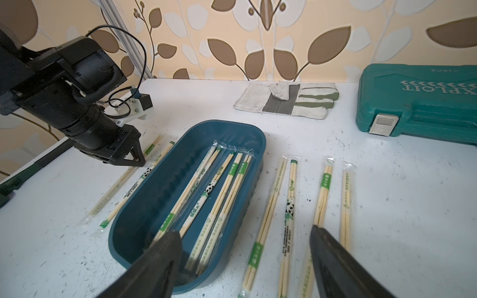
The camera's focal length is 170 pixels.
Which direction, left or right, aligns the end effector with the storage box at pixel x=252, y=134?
right

